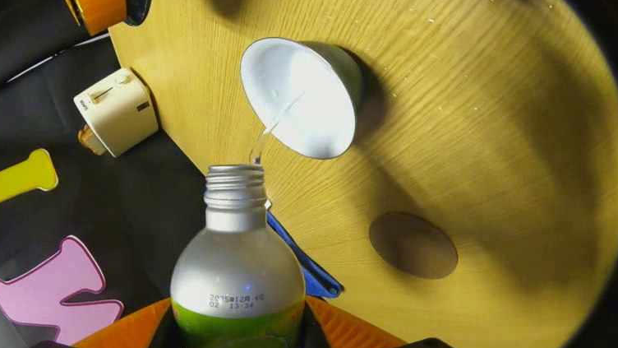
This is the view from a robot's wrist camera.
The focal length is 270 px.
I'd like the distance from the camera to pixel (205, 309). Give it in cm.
Approximately 7.6 centimetres
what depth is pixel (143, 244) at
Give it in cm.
Approximately 41.3 centimetres
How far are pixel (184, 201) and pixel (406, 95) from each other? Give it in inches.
Approximately 19.9 inches
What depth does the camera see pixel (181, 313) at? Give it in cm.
Approximately 8.0 centimetres
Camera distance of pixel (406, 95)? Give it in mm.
Approximately 120 millimetres
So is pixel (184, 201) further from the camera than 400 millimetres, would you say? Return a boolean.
True
